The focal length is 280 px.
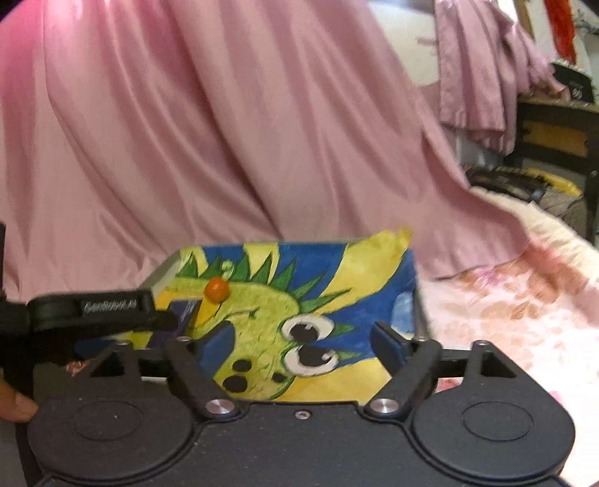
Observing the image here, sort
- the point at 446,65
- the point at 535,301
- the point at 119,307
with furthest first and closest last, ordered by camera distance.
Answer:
1. the point at 446,65
2. the point at 535,301
3. the point at 119,307

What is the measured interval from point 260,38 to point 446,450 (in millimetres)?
492

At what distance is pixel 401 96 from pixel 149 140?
43.7 centimetres

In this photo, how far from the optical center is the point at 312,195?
0.443m

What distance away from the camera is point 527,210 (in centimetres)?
31.2

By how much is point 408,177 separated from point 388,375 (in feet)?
1.100

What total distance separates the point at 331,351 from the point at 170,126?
42.0cm

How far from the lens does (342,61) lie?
0.387 meters

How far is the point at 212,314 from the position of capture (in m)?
0.331

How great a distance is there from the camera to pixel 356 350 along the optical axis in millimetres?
251

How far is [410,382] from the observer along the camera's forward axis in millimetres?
66

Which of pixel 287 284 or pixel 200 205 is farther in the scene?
pixel 200 205

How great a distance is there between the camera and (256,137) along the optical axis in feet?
1.292

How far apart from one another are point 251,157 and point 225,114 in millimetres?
81

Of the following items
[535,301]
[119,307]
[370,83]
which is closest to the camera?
[119,307]

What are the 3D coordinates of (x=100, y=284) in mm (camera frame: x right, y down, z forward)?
(-360, 47, 403)

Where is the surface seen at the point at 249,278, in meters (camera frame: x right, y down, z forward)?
(-0.075, 0.028, 0.391)

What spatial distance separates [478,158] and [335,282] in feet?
2.092

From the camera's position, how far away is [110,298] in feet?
0.471

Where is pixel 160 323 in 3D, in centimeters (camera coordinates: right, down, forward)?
(-10.5, 4.8, 18.5)

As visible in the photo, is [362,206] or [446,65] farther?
[446,65]

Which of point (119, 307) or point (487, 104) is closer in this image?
point (119, 307)

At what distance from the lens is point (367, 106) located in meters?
0.412
